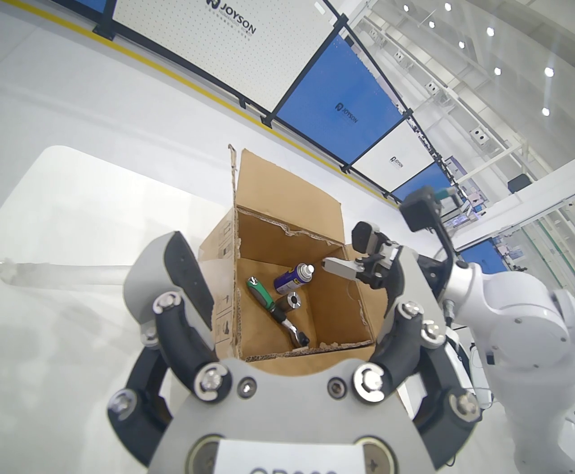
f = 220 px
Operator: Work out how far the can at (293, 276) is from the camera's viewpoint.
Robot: 46.6 cm
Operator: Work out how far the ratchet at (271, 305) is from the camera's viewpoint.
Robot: 46.7 cm
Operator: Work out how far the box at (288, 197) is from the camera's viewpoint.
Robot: 44.8 cm
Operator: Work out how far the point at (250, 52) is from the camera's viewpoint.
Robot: 180.4 cm
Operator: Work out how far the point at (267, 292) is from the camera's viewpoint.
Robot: 47.5 cm
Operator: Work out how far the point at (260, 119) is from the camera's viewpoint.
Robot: 235.2 cm
